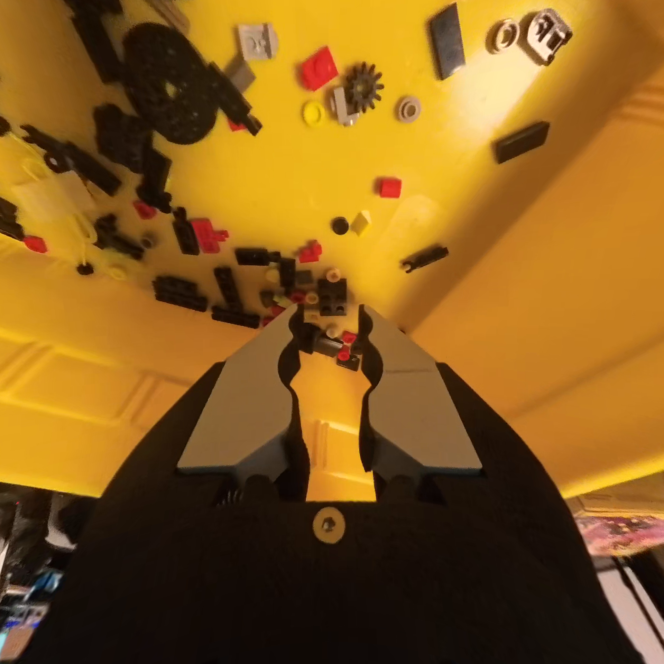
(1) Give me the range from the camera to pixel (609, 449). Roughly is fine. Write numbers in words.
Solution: eight centimetres
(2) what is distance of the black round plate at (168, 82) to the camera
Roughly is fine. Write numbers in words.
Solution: ten centimetres
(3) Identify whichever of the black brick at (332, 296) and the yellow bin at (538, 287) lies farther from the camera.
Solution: the black brick
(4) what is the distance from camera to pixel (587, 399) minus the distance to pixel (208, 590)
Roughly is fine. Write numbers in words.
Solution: four centimetres
